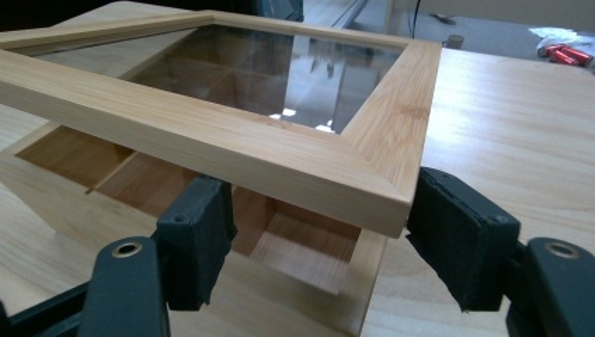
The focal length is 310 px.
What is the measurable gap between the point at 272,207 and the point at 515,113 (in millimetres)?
278

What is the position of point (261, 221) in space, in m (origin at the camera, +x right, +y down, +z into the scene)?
(-0.025, 0.037, 0.213)

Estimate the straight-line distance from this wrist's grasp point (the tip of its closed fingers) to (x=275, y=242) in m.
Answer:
0.115

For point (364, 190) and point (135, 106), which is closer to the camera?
point (364, 190)

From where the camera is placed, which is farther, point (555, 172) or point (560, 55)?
point (560, 55)

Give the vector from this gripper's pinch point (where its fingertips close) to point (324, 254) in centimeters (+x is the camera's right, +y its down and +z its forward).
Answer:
(1.0, 5.2, 9.5)

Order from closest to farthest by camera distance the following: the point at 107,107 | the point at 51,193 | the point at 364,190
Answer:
the point at 364,190, the point at 107,107, the point at 51,193

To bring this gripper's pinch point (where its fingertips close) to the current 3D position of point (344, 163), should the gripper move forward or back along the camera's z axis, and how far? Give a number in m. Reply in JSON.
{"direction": "back", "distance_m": 0.037}

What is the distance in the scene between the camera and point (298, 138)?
83 mm

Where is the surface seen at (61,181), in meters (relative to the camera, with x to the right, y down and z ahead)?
(-0.128, 0.007, 0.165)

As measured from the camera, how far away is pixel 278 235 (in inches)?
8.64

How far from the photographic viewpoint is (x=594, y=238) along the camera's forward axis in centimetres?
21.5

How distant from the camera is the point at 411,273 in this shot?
0.659 ft

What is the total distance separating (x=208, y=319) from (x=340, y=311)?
117 millimetres

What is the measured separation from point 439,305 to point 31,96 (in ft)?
0.738

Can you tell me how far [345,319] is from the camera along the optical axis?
9.7 centimetres

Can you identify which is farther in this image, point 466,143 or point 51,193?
point 466,143

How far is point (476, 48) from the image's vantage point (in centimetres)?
181.7

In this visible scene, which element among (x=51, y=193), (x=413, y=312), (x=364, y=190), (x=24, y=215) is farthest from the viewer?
(x=24, y=215)

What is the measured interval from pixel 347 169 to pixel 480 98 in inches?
13.19

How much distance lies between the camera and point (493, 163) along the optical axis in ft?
0.878

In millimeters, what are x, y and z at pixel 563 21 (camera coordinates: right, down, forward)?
(1098, -603, 1251)

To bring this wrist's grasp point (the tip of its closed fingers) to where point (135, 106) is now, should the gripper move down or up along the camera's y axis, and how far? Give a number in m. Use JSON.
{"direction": "up", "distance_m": 0.026}

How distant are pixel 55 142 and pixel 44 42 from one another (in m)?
0.062

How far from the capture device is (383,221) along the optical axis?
71 millimetres

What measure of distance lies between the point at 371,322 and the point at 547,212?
0.165 metres

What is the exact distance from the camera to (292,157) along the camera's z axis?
7.7 centimetres
